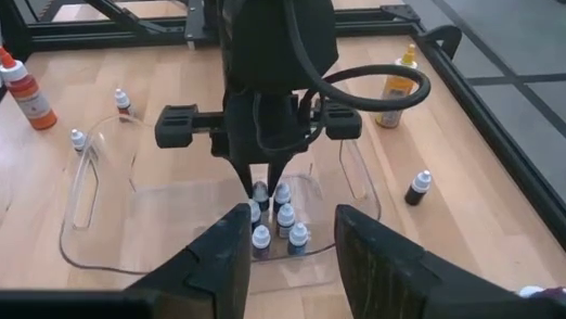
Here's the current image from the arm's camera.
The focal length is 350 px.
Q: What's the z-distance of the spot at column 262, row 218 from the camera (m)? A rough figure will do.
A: 0.38 m.
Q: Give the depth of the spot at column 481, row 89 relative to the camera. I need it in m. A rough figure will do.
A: 2.18 m.
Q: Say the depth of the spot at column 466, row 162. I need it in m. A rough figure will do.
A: 0.48 m.
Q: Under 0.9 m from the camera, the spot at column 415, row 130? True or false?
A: True.
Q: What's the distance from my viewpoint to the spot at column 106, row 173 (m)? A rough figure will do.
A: 0.44 m.
